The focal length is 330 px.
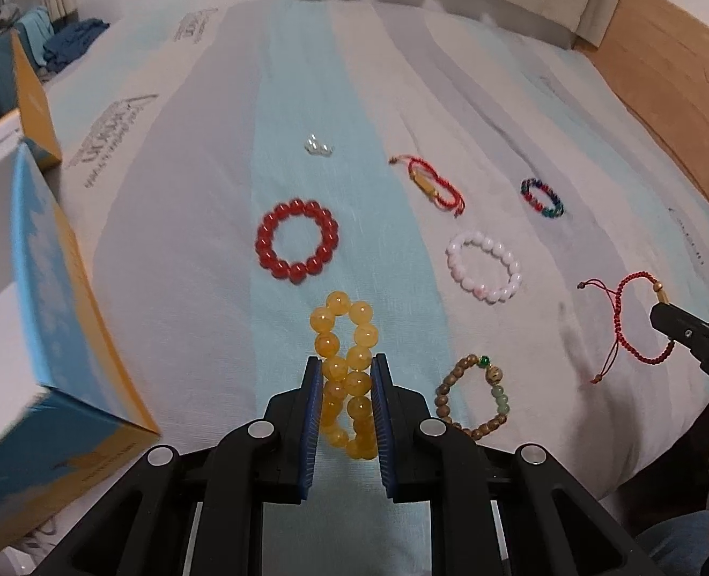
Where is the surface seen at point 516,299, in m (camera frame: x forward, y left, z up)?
(0.265, -0.142, -0.010)

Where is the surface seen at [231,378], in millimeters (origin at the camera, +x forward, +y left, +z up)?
(201, 80, -60)

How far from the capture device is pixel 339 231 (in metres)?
0.28

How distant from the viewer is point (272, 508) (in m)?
0.16

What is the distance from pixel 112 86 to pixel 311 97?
44.6cm

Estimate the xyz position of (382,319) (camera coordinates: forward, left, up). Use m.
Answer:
(0.240, -0.021, -0.023)

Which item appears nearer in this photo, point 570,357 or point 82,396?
point 82,396

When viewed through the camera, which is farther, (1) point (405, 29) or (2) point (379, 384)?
(1) point (405, 29)

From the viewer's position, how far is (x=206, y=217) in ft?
0.88

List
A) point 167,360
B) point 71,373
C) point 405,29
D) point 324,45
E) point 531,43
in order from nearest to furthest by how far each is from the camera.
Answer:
point 71,373
point 167,360
point 324,45
point 405,29
point 531,43

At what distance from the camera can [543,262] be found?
29.5cm

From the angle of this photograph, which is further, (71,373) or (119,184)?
(119,184)

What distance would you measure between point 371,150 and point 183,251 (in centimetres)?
23.0

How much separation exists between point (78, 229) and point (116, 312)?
0.403ft

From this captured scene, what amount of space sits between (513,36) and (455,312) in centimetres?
127.2

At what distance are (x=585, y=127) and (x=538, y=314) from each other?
64.0cm

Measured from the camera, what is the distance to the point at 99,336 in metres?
0.17

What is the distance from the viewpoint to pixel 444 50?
0.66 metres

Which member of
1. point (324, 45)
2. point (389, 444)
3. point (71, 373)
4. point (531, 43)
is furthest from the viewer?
point (531, 43)

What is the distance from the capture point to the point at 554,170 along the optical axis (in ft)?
1.33

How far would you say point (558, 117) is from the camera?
56.0 centimetres

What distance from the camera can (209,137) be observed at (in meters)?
0.34

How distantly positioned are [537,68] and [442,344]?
3.460 feet
